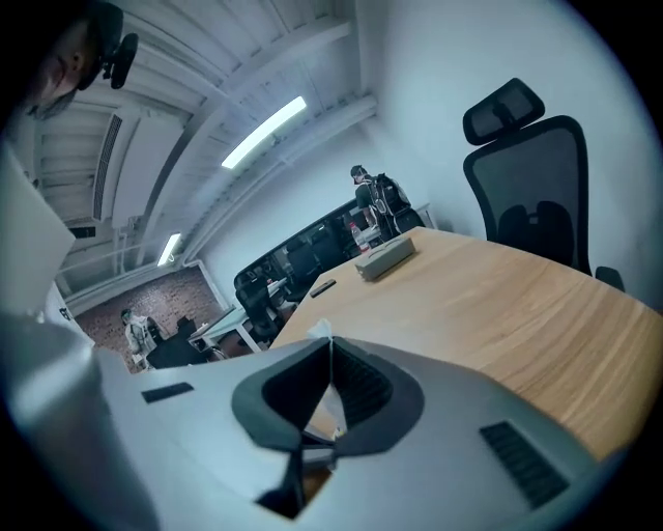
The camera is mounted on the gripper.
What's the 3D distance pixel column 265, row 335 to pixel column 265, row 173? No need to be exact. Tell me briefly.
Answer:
approx 2.4 meters
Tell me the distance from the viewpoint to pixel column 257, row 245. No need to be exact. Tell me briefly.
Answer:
It's 3.3 meters away.
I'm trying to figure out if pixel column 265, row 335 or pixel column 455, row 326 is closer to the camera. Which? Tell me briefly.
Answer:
Pixel column 455, row 326 sits closer.
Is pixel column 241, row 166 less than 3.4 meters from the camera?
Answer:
Yep
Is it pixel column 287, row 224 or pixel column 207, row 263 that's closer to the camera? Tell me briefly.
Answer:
Pixel column 287, row 224 is in front.
